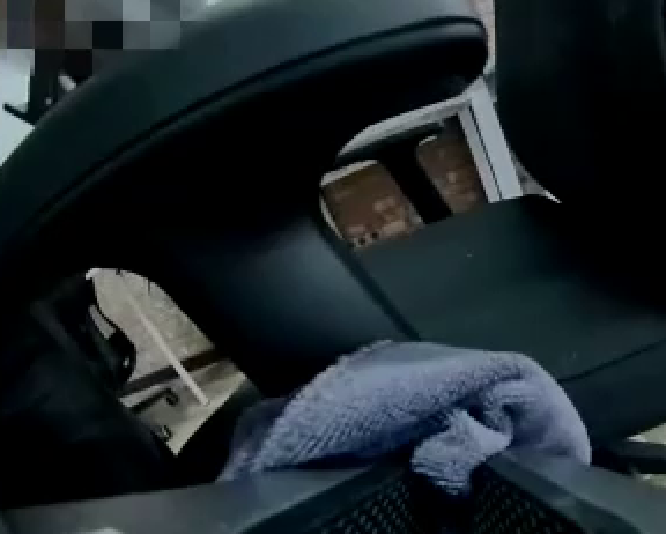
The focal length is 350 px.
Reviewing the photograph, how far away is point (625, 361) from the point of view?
5.63 inches

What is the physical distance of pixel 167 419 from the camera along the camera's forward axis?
1756mm

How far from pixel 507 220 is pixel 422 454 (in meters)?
0.457

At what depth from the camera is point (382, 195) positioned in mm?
1576

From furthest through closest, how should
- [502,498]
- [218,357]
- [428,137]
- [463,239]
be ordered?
[218,357]
[428,137]
[463,239]
[502,498]

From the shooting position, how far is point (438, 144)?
4.694 ft

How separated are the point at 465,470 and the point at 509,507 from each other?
0.018 meters

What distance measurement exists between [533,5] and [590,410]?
414 mm

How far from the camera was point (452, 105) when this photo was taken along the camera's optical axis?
87.7 cm

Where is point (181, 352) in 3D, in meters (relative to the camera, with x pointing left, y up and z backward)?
(0.970, -0.522, -2.244)

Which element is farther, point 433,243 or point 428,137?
point 428,137

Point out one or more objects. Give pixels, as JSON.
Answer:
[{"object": "armrest", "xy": [239, 91]}, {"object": "cloth", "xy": [412, 396]}]

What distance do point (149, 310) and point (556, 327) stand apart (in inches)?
94.16

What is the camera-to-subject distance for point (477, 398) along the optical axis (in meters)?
0.094

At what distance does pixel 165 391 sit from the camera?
1.882 metres

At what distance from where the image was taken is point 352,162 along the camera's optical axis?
0.612 m

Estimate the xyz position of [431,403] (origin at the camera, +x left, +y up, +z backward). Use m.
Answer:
(-0.027, -0.040, -0.095)

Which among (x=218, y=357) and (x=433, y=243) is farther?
(x=218, y=357)
